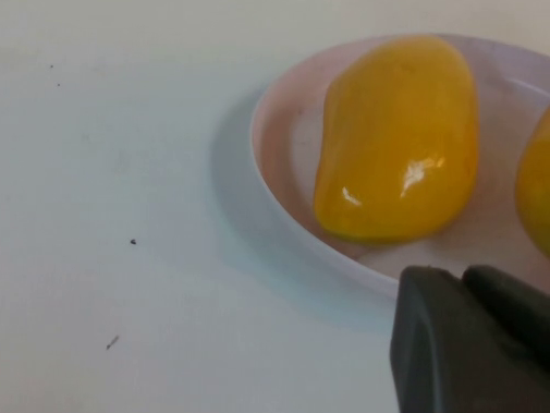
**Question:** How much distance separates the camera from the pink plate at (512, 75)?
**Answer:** 35 centimeters

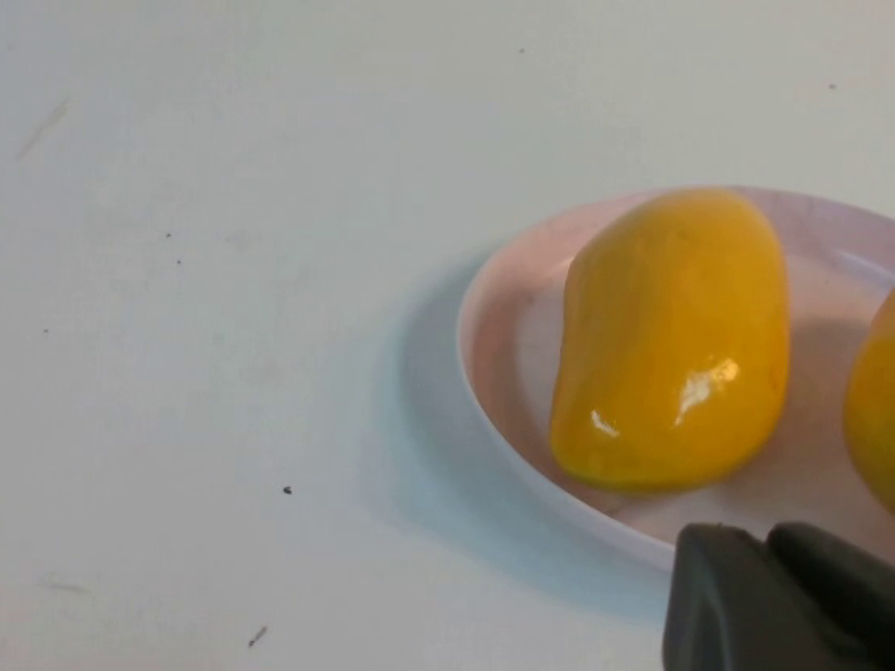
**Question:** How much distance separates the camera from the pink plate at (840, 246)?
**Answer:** 35 centimeters

